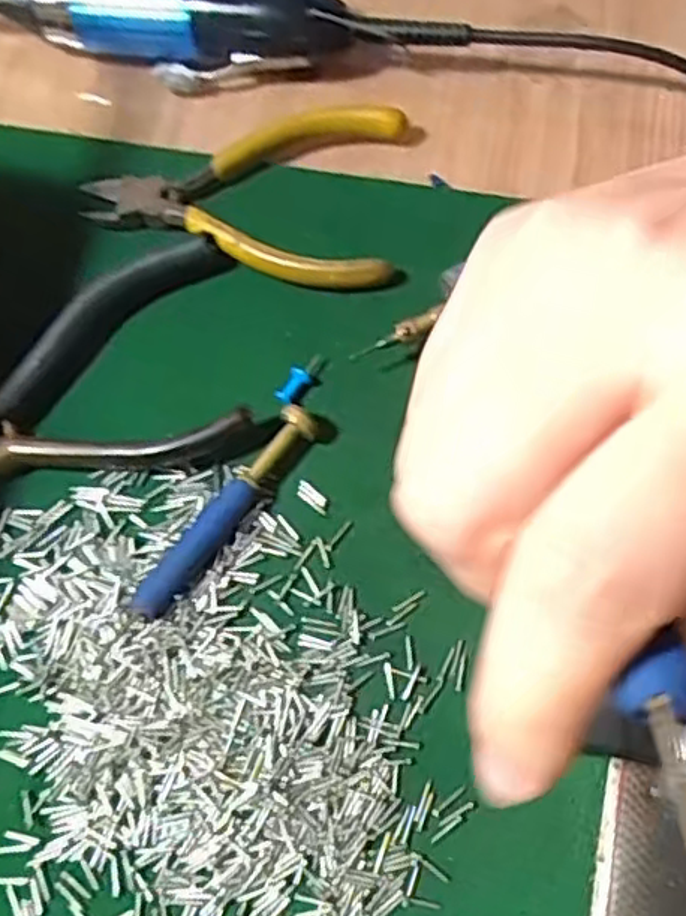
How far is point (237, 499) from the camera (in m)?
0.284
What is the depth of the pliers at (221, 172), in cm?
32.9
